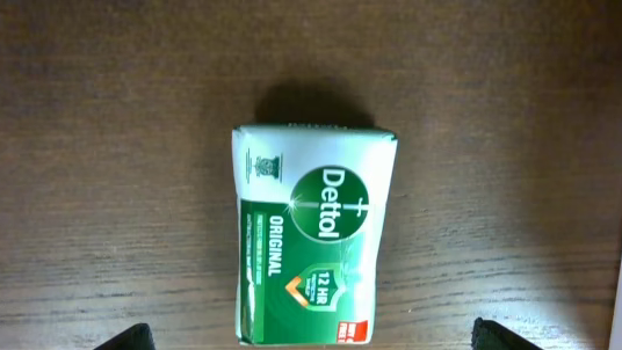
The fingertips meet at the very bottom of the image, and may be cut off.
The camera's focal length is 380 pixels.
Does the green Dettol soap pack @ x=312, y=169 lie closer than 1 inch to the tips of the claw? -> no
